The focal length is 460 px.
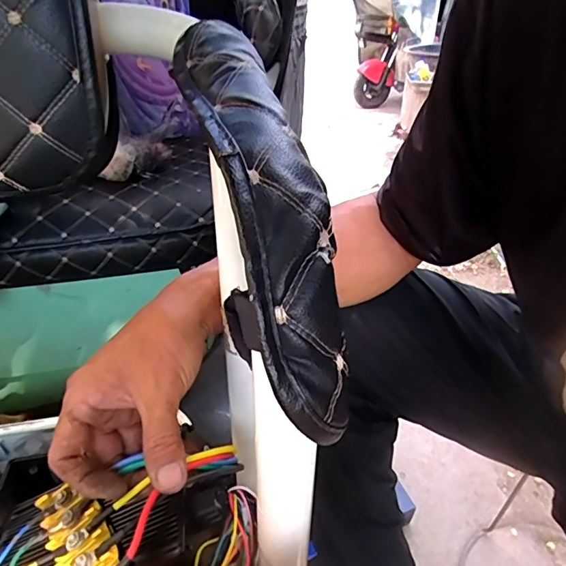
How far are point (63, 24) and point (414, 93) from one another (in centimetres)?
186.5

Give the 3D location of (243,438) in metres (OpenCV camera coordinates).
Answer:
(-0.036, 0.141, 0.415)

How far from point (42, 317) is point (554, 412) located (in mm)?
689

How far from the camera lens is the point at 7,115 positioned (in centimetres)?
28.4

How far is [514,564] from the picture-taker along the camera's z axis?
2.763 feet

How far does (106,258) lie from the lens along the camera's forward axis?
2.111 feet

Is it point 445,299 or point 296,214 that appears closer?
point 296,214

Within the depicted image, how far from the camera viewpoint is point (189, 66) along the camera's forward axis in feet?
0.88

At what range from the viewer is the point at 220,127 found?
21.7 centimetres

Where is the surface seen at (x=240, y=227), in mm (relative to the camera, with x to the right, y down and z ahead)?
(-17, -23, 186)

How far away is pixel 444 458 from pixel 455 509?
4.23 inches

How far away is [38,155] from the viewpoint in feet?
0.98

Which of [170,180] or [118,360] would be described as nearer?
[118,360]

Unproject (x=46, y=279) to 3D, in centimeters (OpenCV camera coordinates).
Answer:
(-33.2, -0.4, 63.9)

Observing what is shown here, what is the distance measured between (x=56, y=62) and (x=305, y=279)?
0.697 ft

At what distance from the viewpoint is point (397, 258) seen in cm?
43.8

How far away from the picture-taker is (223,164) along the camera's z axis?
7.86 inches

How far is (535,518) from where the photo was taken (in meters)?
0.92

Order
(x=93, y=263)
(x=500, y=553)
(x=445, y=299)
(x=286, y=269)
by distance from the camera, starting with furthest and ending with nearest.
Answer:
(x=500, y=553)
(x=93, y=263)
(x=445, y=299)
(x=286, y=269)

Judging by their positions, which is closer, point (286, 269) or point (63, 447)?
point (286, 269)

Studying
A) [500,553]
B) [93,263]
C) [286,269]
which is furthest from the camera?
[500,553]

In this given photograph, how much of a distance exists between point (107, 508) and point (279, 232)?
0.734ft

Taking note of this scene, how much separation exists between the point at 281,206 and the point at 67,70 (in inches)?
7.17
